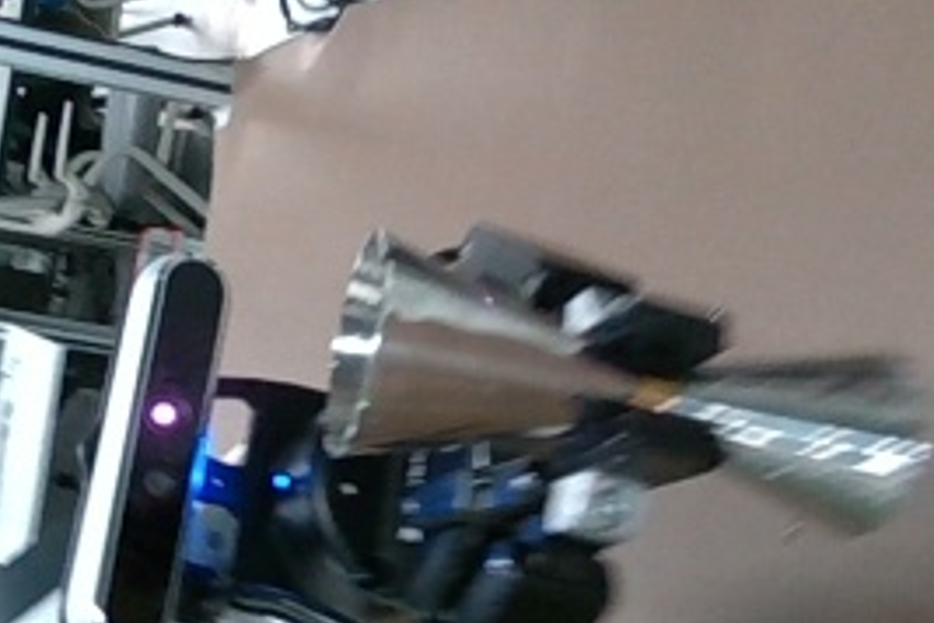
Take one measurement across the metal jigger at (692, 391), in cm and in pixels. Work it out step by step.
Physical size ≈ 11.6 cm
Endpoints: (337, 339), (922, 426)
Size in the image = √((922 - 337)² + (426 - 339)²) = 591 px
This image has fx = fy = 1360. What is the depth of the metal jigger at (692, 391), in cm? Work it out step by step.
Depth = focal length · physical size / size in the image = 1360 · 11.6 / 591 = 26.7 cm
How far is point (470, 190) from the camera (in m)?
0.883
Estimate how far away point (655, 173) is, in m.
0.682
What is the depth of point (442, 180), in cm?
92.2
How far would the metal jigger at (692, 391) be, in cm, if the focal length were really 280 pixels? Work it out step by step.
Depth = focal length · physical size / size in the image = 280 · 11.6 / 591 = 5.5 cm
